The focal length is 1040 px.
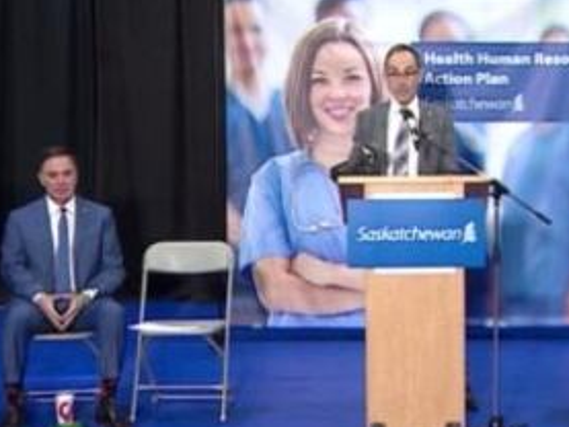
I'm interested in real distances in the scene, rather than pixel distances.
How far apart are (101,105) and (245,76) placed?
1.39 meters

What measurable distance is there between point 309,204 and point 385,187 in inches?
75.8

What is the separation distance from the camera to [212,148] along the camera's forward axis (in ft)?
23.6

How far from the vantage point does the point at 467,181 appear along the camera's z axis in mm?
4121

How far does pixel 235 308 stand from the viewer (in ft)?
20.6

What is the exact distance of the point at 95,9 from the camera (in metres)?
7.18

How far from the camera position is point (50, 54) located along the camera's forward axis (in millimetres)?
7263

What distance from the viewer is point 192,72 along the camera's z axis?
23.4 ft

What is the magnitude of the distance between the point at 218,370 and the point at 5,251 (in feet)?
4.30

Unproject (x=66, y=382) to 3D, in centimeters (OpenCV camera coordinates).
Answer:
(-107, 85, 539)

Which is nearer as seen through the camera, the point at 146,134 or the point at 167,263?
the point at 167,263

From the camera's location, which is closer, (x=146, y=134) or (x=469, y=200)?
(x=469, y=200)

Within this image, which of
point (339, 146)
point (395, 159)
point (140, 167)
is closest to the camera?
point (395, 159)

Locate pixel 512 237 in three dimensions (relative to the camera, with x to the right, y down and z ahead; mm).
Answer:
(1348, 139, 6065)

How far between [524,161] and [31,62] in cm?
341

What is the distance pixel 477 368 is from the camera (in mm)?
5489

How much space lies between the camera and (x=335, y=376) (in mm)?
5386

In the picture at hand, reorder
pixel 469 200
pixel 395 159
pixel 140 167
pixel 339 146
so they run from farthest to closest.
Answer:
pixel 140 167
pixel 339 146
pixel 395 159
pixel 469 200

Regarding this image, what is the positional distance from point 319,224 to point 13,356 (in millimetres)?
2039

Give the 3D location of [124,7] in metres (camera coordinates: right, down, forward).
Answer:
(-1.05, -1.37, 7.15)

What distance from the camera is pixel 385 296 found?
4.22 metres

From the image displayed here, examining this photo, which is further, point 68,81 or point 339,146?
point 68,81

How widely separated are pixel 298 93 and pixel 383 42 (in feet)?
1.90
